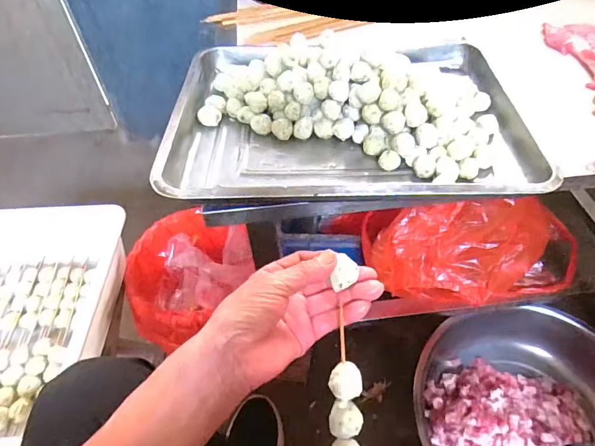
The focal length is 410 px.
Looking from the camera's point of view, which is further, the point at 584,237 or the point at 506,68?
the point at 584,237

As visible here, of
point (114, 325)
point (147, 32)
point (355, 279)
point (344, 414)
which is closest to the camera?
point (344, 414)

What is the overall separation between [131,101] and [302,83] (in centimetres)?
89.1

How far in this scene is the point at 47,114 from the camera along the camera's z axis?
1.37 meters

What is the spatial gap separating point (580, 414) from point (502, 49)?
0.69 meters

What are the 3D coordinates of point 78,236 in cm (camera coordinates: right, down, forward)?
(-36.4, 2.3, 72.1)

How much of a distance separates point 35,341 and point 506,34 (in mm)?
919

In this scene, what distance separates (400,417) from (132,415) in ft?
2.01

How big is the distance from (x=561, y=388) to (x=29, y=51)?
1595mm

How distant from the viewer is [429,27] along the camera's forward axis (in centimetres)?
74.9

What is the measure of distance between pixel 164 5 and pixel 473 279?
99.0 centimetres

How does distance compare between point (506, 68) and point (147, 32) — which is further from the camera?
point (147, 32)

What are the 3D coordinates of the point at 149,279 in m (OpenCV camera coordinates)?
(-0.266, 0.102, 0.764)

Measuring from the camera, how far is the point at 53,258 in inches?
28.32

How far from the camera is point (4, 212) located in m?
0.70

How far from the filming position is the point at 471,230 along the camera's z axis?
63.6cm

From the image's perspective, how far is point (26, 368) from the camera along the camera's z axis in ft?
1.94

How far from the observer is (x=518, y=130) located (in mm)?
479

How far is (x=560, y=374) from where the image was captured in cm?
78.4

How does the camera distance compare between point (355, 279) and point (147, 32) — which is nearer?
point (355, 279)

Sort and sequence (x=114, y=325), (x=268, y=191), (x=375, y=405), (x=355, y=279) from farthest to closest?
1. (x=375, y=405)
2. (x=114, y=325)
3. (x=268, y=191)
4. (x=355, y=279)

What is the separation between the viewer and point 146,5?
1.07 m

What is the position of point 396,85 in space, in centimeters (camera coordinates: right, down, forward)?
(11.5, -15.9, 46.3)
